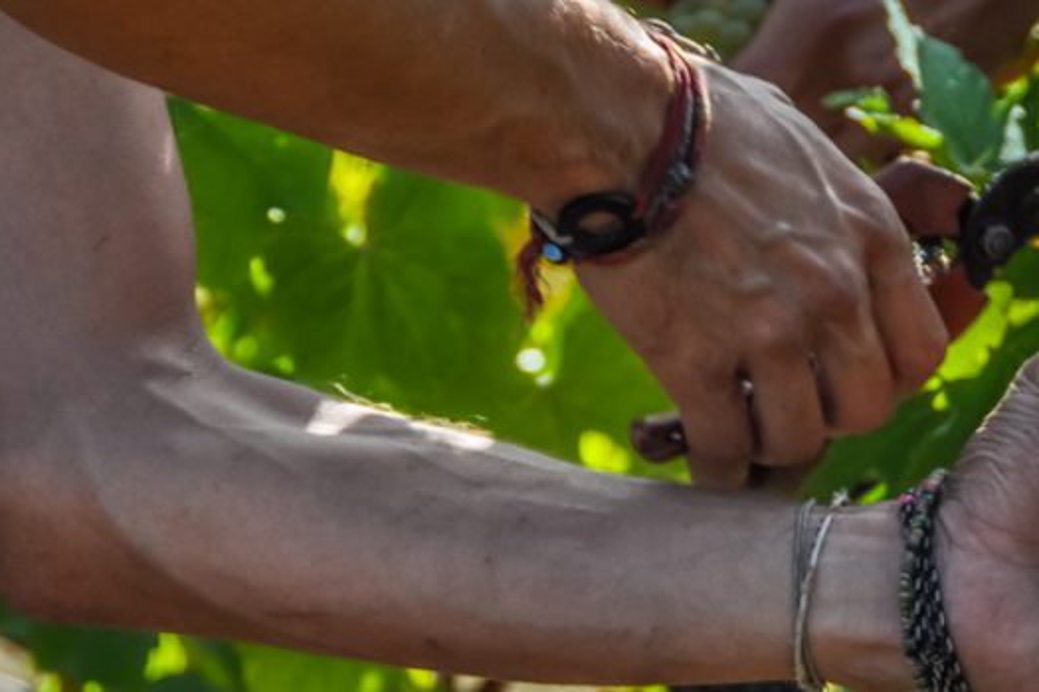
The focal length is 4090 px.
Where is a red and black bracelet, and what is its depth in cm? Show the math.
Position in the image: (650, 190)
Opposite edges: (533, 295), (705, 82)
Span in the image = sqrt((705 - 533)^2 + (295 - 82)^2) = 274 px
Physical span ≈ 8.7 cm
Distance from the camera = focal length * physical span / span in the image = 4090 * 8.7 / 274 = 129.9 cm
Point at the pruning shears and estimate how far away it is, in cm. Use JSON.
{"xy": [972, 236], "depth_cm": 136.3}
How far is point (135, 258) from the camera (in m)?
1.418
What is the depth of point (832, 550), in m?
1.271
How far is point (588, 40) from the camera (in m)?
1.260
